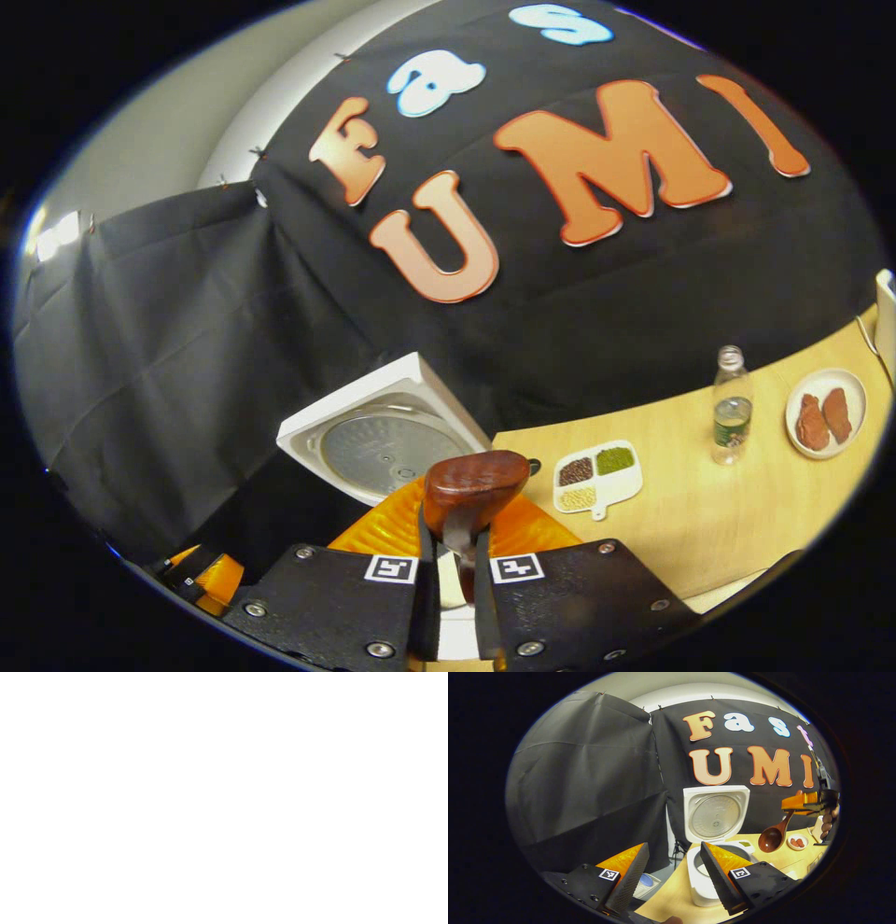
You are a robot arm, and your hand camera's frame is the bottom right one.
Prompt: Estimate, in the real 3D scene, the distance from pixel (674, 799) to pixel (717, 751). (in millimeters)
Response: 599 millimeters

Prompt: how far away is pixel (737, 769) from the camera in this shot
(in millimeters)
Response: 651 millimeters

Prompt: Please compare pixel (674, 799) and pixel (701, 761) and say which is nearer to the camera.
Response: Pixel (701, 761)

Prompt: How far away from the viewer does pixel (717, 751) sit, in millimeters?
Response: 698 millimeters

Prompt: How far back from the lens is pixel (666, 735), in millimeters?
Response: 898 millimeters

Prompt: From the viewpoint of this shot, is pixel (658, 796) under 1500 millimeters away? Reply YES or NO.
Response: YES

